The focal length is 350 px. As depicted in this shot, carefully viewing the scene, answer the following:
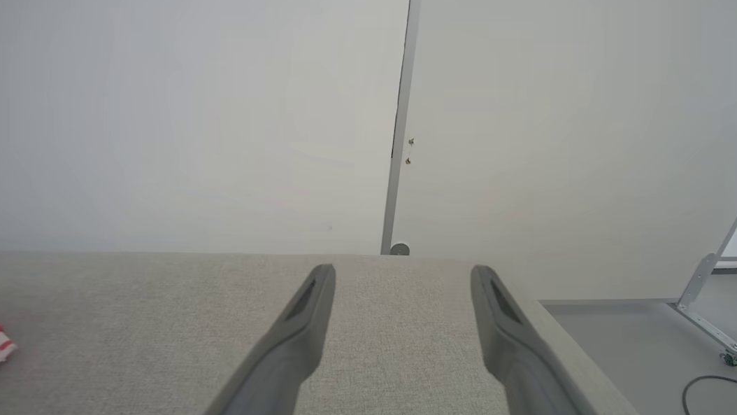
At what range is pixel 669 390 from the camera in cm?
72.2

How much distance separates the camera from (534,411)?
2.31 inches

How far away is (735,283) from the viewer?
1.274m

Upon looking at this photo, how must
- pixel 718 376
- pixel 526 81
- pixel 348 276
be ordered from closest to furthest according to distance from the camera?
pixel 348 276
pixel 526 81
pixel 718 376

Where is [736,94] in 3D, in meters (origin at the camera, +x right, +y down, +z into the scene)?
(0.836, -0.264, 0.710)

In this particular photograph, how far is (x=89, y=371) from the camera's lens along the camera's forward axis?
23.8 centimetres

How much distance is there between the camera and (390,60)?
55.5 centimetres

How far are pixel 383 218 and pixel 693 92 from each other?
28.98 inches

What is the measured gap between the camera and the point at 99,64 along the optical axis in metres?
0.511

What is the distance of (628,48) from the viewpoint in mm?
649

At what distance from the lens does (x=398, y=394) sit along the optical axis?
0.242 metres

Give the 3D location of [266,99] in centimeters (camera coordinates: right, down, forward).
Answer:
(-15.3, -16.2, 55.4)

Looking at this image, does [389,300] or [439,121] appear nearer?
[389,300]

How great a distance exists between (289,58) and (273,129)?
107 mm

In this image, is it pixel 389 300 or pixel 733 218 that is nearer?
pixel 389 300

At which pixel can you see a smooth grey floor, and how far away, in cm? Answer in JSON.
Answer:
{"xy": [615, 341], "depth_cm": 88.4}

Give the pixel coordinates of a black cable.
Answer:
(684, 397)

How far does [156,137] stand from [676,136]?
1.037 metres

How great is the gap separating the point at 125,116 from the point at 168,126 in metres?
0.058
